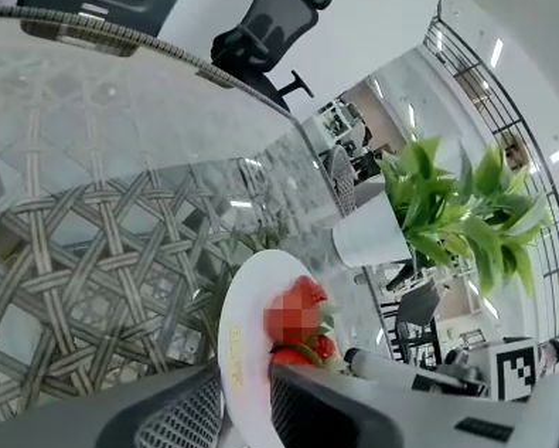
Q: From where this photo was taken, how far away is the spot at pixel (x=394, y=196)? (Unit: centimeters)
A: 28.3 centimeters
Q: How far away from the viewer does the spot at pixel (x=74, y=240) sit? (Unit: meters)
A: 0.081 meters
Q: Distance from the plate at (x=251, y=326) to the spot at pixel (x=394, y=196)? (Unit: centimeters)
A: 25.8 centimeters
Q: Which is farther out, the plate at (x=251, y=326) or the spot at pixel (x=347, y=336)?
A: the spot at pixel (x=347, y=336)
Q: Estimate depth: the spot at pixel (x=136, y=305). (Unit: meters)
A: 0.095 meters
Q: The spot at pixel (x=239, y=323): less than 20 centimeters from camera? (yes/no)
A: yes
